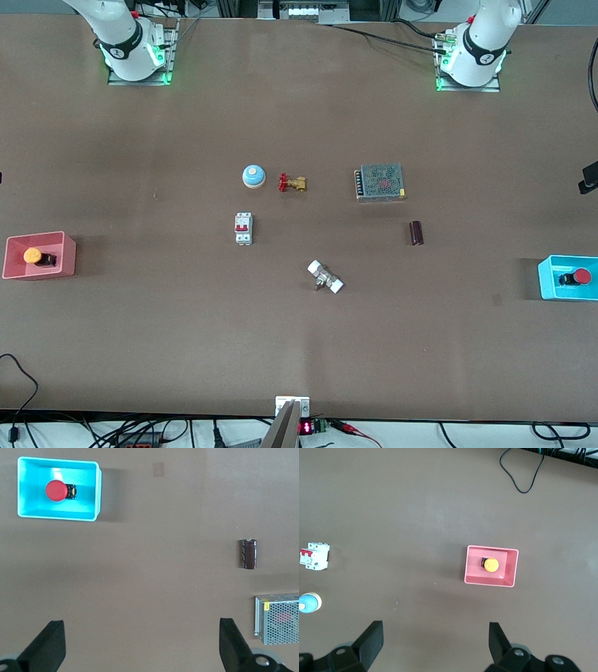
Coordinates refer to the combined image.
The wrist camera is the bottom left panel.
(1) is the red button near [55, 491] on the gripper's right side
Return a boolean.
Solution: false
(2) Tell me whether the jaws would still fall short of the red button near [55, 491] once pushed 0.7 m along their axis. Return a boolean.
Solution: false
